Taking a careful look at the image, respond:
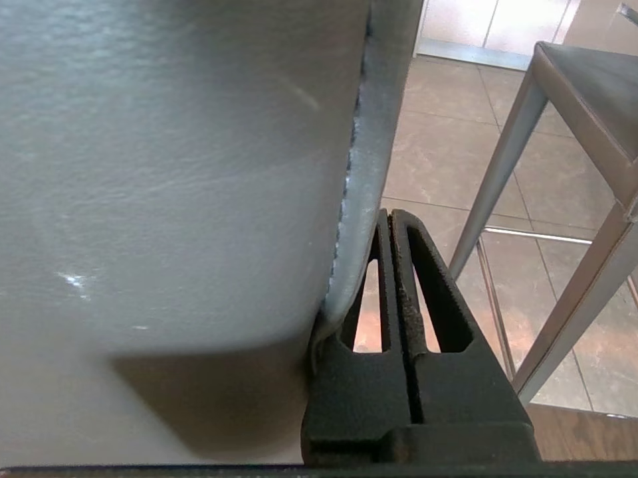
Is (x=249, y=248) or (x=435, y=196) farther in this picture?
(x=435, y=196)

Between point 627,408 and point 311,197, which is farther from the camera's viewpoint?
point 627,408

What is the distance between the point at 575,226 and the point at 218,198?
1462mm

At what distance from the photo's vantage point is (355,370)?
0.08 m

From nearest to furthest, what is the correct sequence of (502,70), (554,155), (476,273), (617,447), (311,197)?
(311,197) < (617,447) < (476,273) < (554,155) < (502,70)

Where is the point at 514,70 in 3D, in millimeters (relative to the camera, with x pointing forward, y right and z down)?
(2130, 1013, -877)

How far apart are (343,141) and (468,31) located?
2.35 m

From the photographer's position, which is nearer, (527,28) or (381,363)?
(381,363)

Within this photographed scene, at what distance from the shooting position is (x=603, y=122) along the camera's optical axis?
0.47 m

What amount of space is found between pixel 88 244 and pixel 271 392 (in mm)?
47

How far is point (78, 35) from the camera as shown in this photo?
4.9 centimetres

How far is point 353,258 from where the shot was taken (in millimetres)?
80

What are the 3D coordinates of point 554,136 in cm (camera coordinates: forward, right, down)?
(168.2, 97.4, -42.4)

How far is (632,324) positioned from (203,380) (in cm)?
122.8

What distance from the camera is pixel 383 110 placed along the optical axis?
2.50 inches

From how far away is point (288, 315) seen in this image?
8.0cm

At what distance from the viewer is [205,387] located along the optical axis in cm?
8.8

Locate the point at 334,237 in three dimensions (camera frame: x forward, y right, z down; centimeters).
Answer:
(7.6, 0.3, 0.0)

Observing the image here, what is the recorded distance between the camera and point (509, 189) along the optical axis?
139.2 cm

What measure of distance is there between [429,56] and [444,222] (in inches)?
52.81

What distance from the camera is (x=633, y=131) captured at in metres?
0.46

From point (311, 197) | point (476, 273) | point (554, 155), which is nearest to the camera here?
point (311, 197)

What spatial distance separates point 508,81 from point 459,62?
0.919ft
